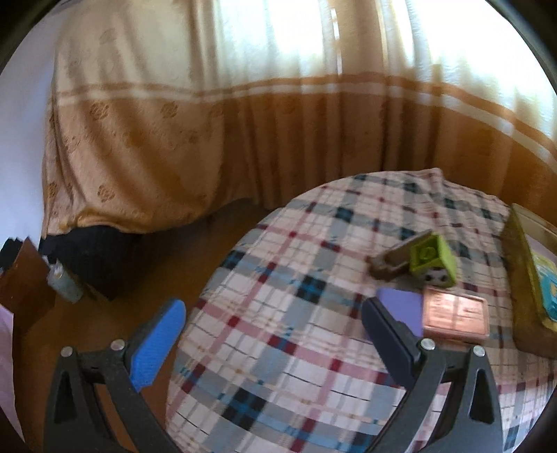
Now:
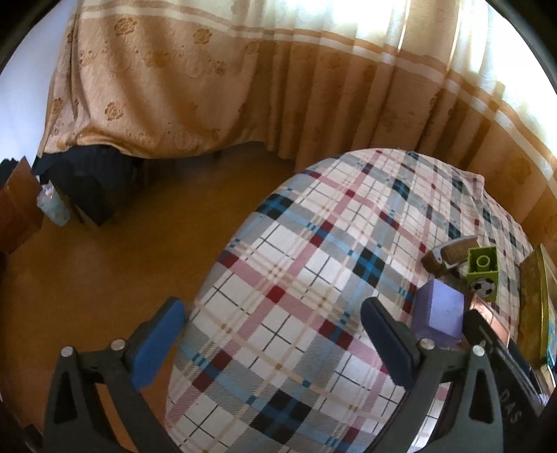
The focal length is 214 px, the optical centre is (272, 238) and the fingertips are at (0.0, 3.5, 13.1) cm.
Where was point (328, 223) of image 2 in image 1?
[272, 263]
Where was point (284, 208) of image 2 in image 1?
[238, 260]
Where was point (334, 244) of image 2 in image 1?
[277, 278]
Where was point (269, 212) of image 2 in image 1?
[228, 265]
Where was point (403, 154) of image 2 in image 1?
[350, 180]
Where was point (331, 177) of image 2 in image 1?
[277, 225]
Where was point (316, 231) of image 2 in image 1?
[263, 271]
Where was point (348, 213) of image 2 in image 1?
[290, 251]
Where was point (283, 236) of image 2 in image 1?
[238, 280]
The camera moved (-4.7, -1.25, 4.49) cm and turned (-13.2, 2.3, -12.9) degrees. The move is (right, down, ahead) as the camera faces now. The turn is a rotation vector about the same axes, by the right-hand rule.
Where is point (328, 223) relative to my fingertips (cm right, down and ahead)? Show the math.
In image 1: (272, 263)
Lens distortion: small
Corrected for the turn = (272, 263) rotated by (13.2, -2.3, 12.9) degrees = (263, 212)
Shift in x = 263 − 328 = -65 px
Pixels from centre = 263 − 272 = -9 px
Depth = (focal length × move right − pixels from centre × move ahead) / shift = (214 × (-4.7) − (-9) × 4.49) / (-65) = (-1005.8 − (-40.41)) / (-65) = -965.39 / (-65) = 14.9 cm
Right of the camera = (x − centre x) × depth / focal length = (328 − 272) × 14.9 / 214 = 3.9 cm
Down from the camera = (y − centre y) × depth / focal length = (223 − 238) × 14.9 / 214 = -1.0 cm
Offset = (right, down, depth) − fingertips = (3.9, -1.0, 14.9) − (0.0, 3.5, 13.1) = (3.9, -4.5, 1.8) cm
Is that point where the fingertips would close? no
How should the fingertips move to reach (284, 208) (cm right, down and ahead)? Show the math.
In image 1: (238, 260)
Lens distortion: small
Corrected for the turn = (238, 260) rotated by (13.2, -2.3, 12.9) degrees = (230, 202)
Shift in x = 230 − 284 = -54 px
Pixels from centre = 230 − 272 = -42 px
Depth = (focal length × move right − pixels from centre × move ahead) / shift = (214 × (-4.7) − (-42) × 4.49) / (-54) = (-1005.8 − (-188.58)) / (-54) = -817.22 / (-54) = 15.1 cm
Right of the camera = (x − centre x) × depth / focal length = (284 − 272) × 15.1 / 214 = 0.8 cm
Down from the camera = (y − centre y) × depth / focal length = (208 − 238) × 15.1 / 214 = -2.1 cm
Offset = (right, down, depth) − fingertips = (0.8, -2.1, 15.1) − (0.0, 3.5, 13.1) = (0.8, -5.6, 2.0) cm
Is that point where the fingertips would close? no
